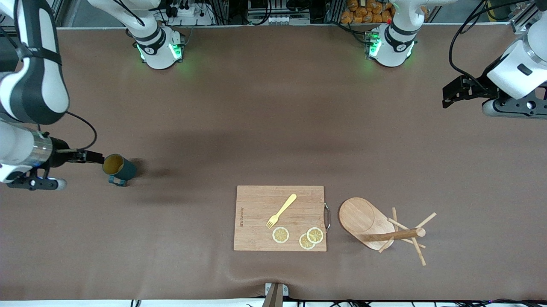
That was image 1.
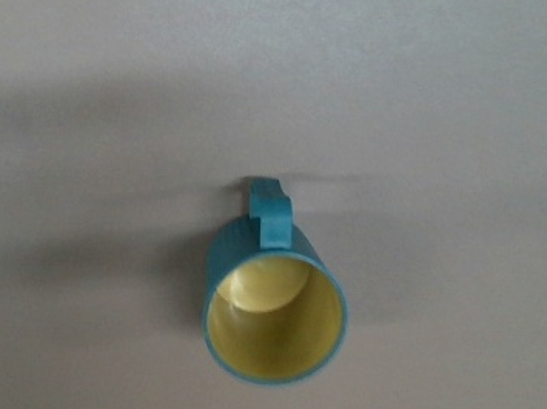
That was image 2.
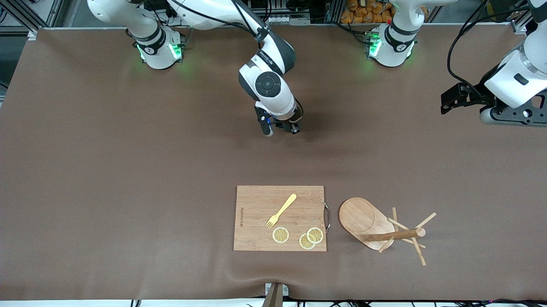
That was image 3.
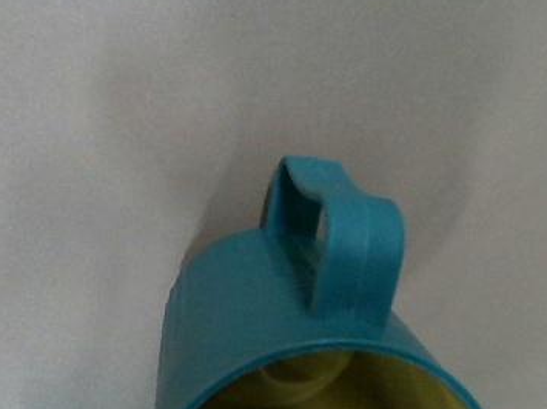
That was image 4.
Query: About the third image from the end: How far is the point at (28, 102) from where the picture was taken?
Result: 0.377 metres
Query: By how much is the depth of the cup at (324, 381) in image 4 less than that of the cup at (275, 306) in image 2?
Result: 0.219 metres
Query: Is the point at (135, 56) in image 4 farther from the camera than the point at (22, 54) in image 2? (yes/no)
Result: no
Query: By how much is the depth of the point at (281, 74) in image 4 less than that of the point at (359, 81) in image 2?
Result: 0.199 metres
